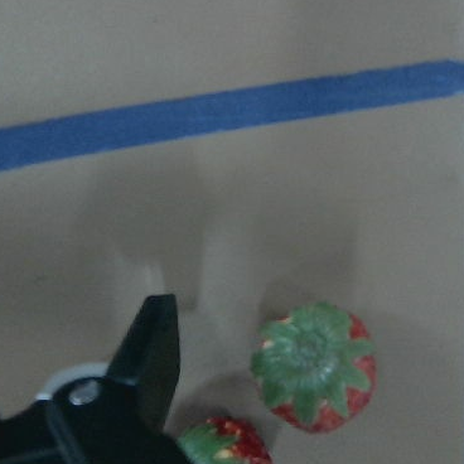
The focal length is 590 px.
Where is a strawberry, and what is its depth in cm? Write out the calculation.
Position in the image: (313, 366)
Opposite edges: (293, 310), (339, 426)
Apparent size = √((339 - 293)² + (426 - 310)²) = 125 px
Physical size ≈ 3.0 cm
Distance from the camera = focal length · physical size / apparent size = 590 · 3.0 / 125 = 14.2 cm
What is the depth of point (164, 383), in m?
0.132
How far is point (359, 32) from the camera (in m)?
0.141
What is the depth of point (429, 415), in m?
0.187
